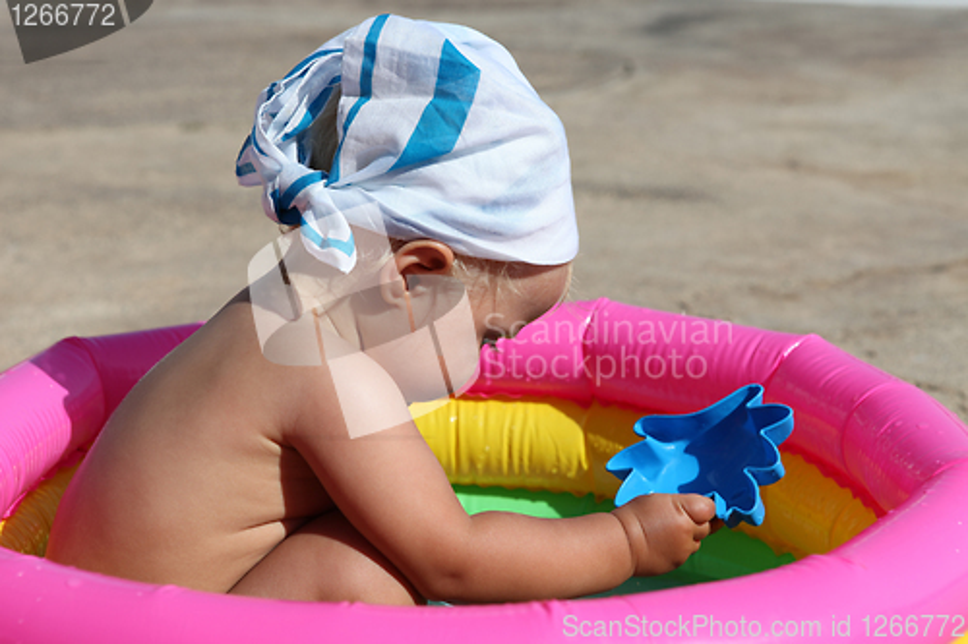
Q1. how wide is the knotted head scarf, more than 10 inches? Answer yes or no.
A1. No

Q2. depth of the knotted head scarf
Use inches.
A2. 34.9 inches

